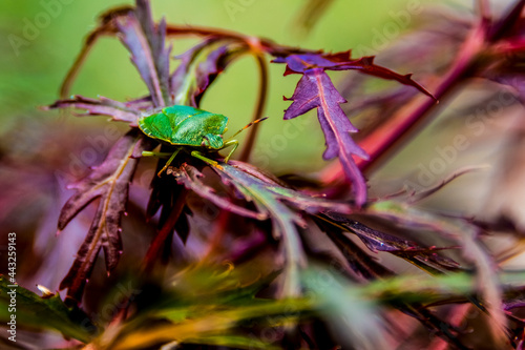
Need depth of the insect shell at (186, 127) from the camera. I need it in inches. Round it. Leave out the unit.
3

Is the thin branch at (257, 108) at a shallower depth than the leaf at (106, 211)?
No.

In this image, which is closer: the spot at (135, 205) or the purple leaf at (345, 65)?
purple leaf at (345, 65)

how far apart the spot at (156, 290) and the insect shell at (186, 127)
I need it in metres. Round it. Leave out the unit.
0.02

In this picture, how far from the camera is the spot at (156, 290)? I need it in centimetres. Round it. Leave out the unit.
9

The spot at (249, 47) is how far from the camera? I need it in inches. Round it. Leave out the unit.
4

